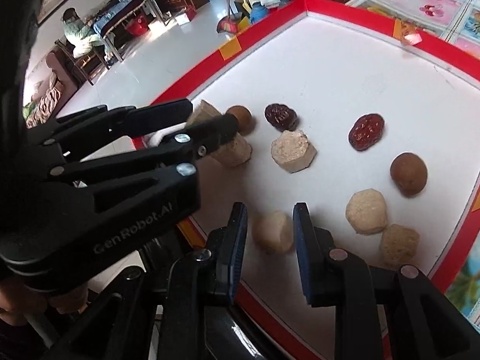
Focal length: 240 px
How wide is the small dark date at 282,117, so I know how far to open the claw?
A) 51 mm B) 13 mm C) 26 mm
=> C)
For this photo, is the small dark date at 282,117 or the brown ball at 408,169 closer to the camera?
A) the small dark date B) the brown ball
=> B)
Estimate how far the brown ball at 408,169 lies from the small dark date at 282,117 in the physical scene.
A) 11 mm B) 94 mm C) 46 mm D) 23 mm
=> B)
